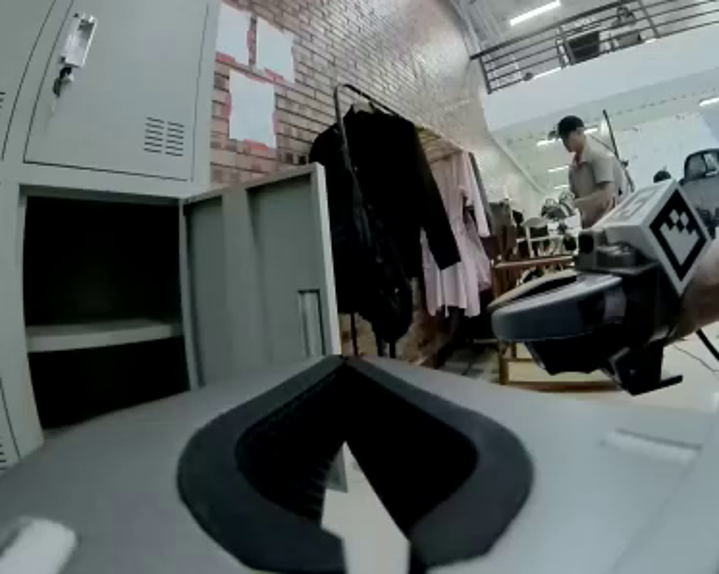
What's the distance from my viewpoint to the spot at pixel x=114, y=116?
about 30.6 cm

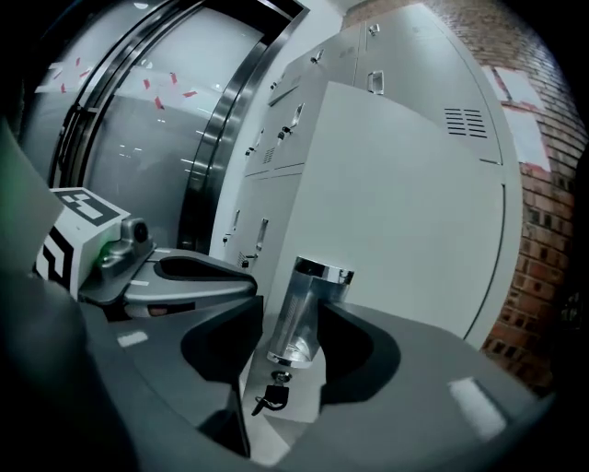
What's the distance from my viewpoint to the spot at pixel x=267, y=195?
about 47.8 cm

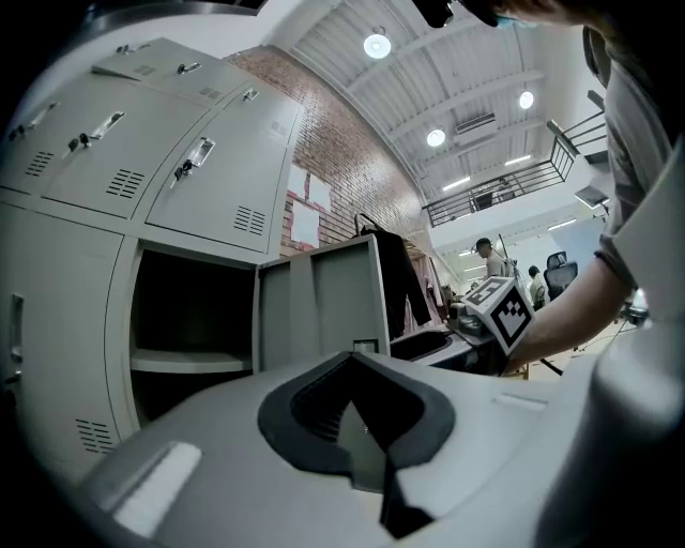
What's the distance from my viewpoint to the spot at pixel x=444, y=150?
about 389.2 cm

